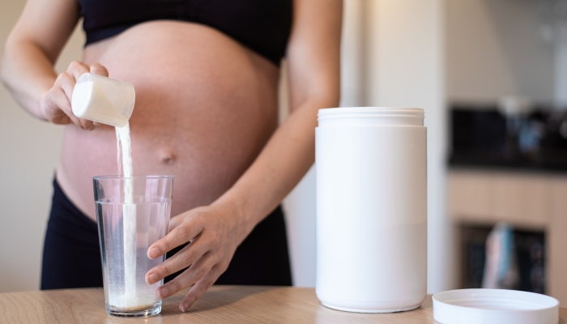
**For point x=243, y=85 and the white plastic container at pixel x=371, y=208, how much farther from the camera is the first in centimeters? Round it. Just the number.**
33

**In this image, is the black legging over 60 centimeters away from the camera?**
Yes

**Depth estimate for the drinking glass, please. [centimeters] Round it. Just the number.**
95

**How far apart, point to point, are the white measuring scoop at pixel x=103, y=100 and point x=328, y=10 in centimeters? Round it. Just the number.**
49

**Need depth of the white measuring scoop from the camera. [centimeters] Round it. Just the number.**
95

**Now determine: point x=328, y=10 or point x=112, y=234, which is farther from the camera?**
point x=328, y=10

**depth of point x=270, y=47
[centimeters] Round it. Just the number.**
133

